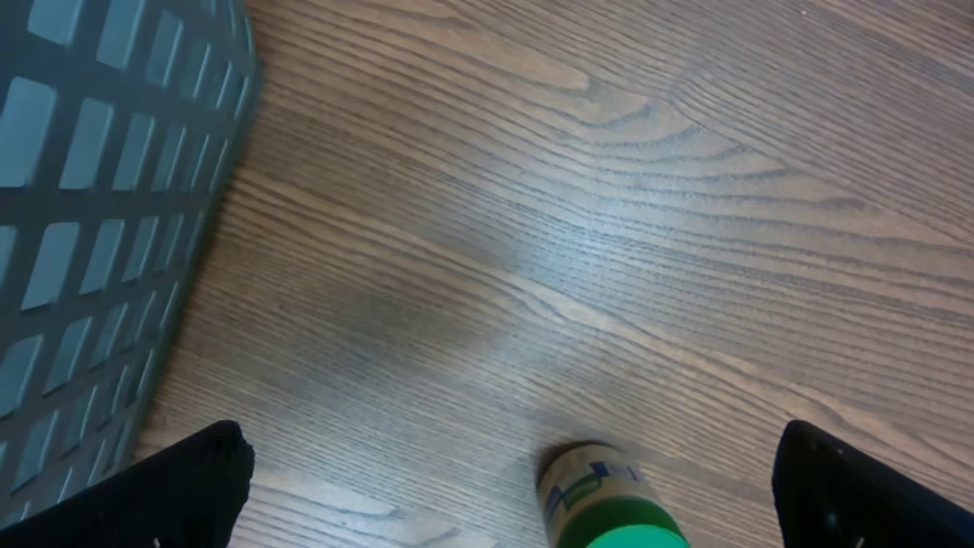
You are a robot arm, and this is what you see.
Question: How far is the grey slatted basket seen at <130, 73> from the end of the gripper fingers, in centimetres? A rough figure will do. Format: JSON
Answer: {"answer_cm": 15}

